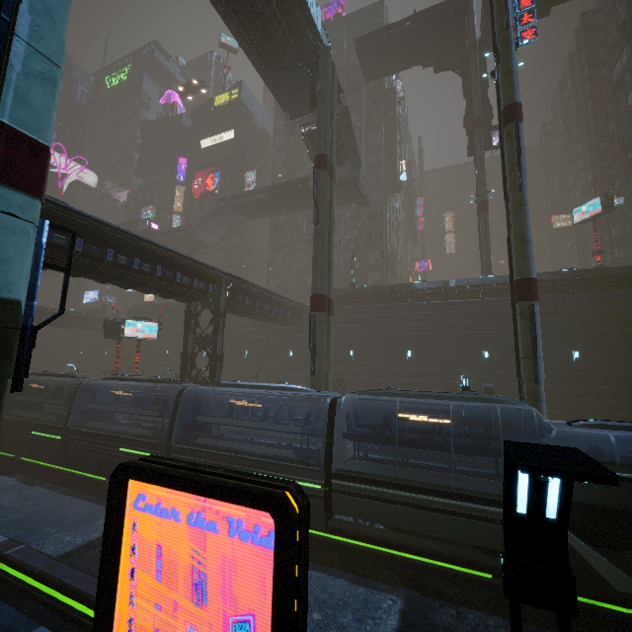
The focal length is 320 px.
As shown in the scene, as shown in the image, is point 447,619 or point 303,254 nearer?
point 447,619

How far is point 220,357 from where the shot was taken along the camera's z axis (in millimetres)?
21453

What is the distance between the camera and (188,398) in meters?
16.2

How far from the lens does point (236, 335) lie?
120 ft

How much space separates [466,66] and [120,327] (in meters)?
43.0

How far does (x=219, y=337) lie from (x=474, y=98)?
115ft

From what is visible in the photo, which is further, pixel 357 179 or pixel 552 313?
pixel 357 179

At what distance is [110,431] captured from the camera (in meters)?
18.0

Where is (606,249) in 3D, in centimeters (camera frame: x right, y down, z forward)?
(4003, -918, 4350)

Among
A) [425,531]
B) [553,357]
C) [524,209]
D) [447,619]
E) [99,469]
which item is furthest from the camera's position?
[553,357]

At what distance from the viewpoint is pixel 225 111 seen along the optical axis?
59.9 meters

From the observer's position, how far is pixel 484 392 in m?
22.6

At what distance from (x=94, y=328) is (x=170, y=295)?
31759 millimetres

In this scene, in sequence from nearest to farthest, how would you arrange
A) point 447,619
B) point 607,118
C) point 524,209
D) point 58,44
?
1. point 58,44
2. point 447,619
3. point 524,209
4. point 607,118

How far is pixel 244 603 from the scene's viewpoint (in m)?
9.53

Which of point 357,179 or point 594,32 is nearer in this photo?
point 357,179

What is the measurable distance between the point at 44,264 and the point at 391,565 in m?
14.1

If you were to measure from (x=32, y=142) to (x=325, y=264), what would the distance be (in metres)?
14.5

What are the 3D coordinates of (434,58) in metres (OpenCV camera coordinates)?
(13.26, -28.67, 35.22)

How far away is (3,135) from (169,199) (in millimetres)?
65686

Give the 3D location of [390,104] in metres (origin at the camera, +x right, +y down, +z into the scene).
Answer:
(10.77, -30.60, 45.66)

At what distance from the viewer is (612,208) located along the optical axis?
32.5 m

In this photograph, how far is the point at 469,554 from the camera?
36.3ft
